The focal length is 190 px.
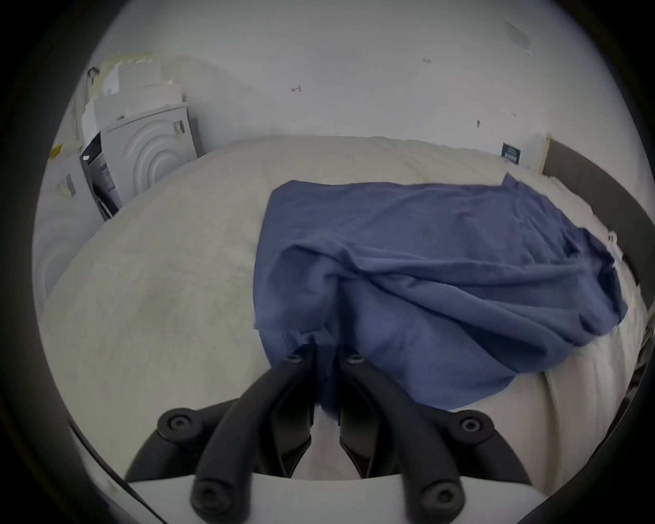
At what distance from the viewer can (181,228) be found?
8.83 inches

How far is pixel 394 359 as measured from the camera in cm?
10.0

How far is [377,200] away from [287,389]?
225 mm

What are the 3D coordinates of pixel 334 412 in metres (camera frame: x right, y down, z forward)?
(0.004, 0.080, 0.083)

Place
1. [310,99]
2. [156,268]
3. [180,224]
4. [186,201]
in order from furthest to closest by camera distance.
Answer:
1. [310,99]
2. [186,201]
3. [180,224]
4. [156,268]

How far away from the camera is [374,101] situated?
71.7 centimetres

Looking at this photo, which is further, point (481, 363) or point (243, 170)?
point (243, 170)

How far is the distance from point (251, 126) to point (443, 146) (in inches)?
39.02

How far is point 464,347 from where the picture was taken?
0.095m

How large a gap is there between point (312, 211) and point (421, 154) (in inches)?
18.75

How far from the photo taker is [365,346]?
0.107 meters

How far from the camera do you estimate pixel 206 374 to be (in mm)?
98

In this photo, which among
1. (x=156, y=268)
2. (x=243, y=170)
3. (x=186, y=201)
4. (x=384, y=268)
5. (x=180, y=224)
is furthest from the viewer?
(x=243, y=170)

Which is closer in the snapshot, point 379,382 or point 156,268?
point 379,382

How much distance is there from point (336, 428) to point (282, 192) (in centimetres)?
26.3

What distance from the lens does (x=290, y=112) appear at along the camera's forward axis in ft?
2.584

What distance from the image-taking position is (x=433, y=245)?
0.172 meters

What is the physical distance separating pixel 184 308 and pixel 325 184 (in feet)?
0.818

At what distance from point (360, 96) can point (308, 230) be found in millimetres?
947

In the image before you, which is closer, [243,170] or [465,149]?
[243,170]

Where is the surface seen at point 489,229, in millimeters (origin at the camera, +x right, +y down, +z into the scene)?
(201, -41, 185)

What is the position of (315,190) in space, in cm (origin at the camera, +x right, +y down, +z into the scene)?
(-1.6, -9.7, 25.0)

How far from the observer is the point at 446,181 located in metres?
0.307
